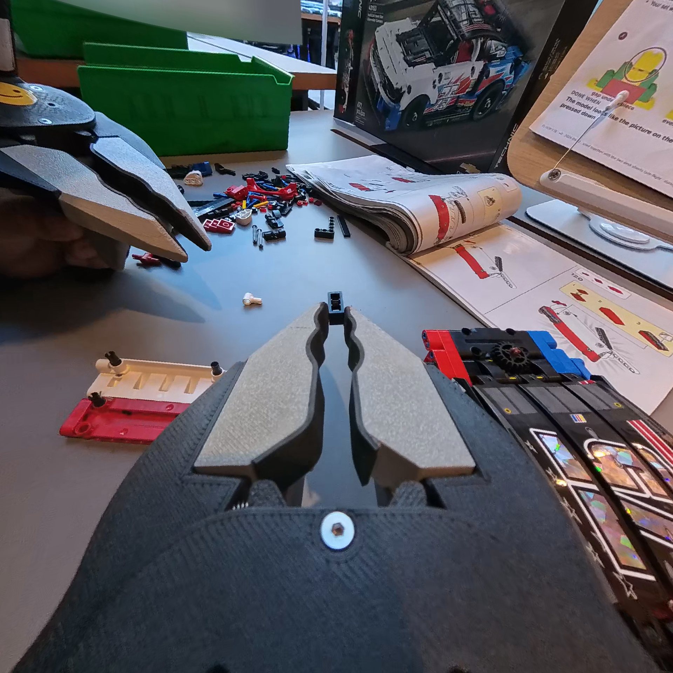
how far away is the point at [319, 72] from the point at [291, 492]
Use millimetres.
939
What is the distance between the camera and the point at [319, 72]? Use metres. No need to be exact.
0.71
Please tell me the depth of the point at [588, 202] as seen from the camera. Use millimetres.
320
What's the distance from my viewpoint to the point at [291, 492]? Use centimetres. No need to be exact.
16
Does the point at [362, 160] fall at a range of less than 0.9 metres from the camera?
Yes
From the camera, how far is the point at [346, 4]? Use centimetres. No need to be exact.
56
